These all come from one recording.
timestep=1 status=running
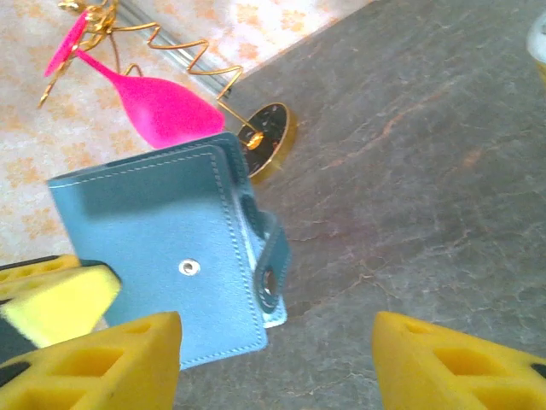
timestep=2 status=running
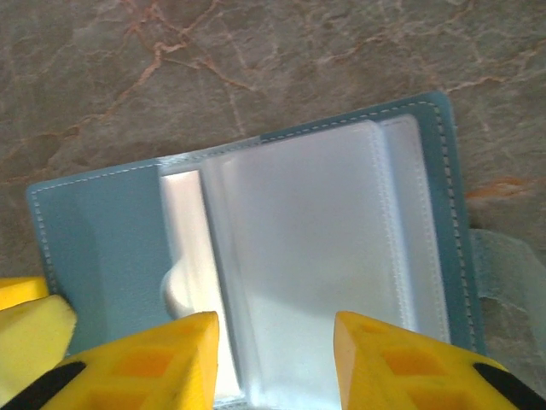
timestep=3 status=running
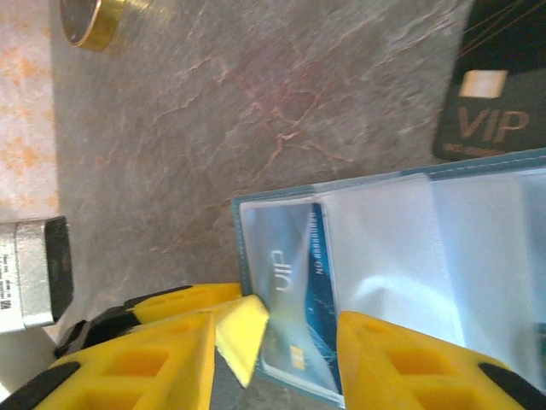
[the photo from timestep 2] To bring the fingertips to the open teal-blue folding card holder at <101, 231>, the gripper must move 2.7 inches left, 0.2 inches up and 1.7 inches forward.
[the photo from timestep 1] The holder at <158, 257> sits 5.8 inches from the camera.
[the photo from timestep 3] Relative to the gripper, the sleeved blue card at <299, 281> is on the right.
